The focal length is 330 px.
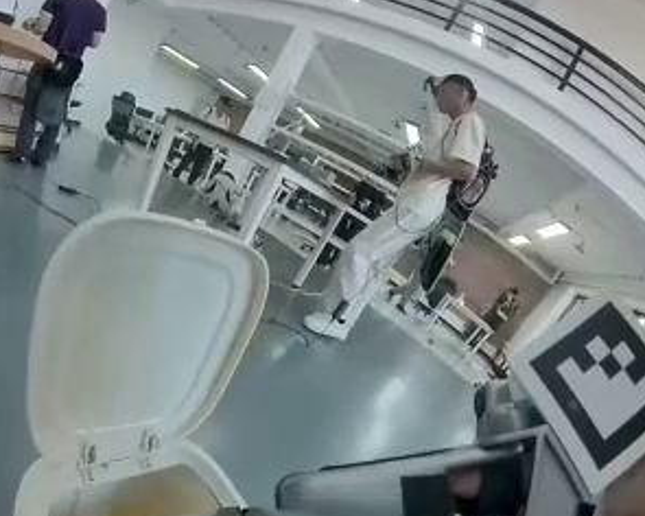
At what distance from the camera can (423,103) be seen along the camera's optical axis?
4.359 m

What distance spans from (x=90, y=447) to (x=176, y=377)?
4.05 inches

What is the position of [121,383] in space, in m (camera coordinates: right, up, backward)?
(-0.160, -0.096, -0.217)

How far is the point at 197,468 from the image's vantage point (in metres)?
0.277

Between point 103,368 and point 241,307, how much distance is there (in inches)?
5.02

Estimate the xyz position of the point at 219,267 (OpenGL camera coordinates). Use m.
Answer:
(-0.078, -0.006, -0.247)

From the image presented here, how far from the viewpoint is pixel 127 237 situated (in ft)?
0.592

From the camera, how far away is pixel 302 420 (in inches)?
43.51

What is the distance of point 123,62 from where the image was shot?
15.356 ft

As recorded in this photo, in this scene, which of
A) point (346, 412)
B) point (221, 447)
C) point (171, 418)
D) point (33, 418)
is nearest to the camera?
point (33, 418)

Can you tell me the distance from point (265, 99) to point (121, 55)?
311.6 centimetres

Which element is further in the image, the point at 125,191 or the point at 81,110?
the point at 81,110

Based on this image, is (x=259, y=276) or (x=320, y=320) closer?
(x=259, y=276)

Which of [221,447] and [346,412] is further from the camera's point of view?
[346,412]

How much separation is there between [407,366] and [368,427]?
3.891 ft

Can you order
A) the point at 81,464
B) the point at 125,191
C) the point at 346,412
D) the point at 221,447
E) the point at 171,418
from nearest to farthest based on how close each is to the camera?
1. the point at 81,464
2. the point at 171,418
3. the point at 221,447
4. the point at 346,412
5. the point at 125,191

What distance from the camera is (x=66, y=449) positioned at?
18.5 cm

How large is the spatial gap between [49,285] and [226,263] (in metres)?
0.129

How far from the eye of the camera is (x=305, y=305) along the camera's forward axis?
7.533 ft

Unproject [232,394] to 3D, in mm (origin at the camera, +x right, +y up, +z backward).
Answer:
(-293, -456, -1014)

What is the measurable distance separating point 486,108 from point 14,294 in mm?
3861

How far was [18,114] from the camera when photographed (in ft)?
6.390

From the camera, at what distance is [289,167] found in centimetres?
142.9
